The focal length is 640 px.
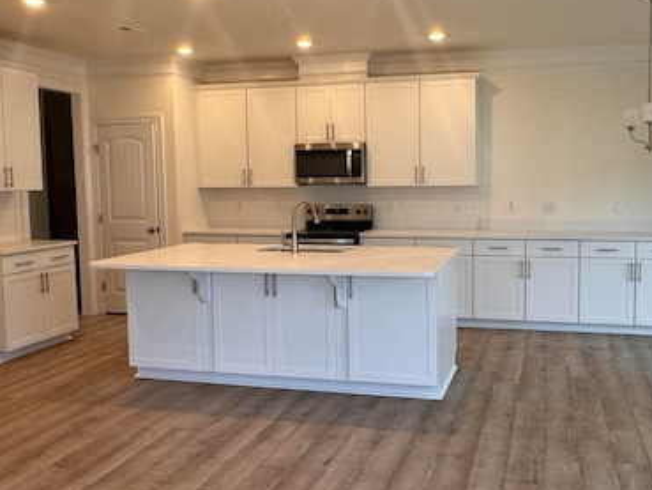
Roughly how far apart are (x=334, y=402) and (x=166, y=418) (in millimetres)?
1002

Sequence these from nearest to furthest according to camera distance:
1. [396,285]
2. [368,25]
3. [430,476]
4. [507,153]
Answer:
[430,476]
[396,285]
[368,25]
[507,153]

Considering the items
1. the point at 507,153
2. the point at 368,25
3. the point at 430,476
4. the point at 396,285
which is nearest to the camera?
the point at 430,476

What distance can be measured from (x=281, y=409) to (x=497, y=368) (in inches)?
64.8

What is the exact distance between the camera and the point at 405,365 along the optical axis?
396 centimetres

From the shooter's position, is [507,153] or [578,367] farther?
[507,153]

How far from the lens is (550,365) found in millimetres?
4617

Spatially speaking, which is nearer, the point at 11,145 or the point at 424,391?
the point at 424,391

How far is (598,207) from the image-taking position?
19.3 ft

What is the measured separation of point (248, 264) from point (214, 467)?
128 centimetres

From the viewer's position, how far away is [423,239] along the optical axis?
5877mm

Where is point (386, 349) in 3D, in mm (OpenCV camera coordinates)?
(387, 653, 3987)

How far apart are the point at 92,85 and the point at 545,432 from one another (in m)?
5.57

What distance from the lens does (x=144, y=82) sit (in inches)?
259

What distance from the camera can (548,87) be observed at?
5910 millimetres

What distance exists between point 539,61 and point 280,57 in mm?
2576

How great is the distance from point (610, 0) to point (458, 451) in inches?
123

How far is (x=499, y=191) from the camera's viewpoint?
6.18m

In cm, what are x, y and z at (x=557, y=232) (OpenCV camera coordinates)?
(219, -12, 578)

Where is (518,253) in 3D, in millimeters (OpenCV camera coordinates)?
(1749, 80, 5596)

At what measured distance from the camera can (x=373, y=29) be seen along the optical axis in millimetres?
5115

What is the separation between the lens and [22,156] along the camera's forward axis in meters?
5.64

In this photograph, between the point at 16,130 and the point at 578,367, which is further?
the point at 16,130
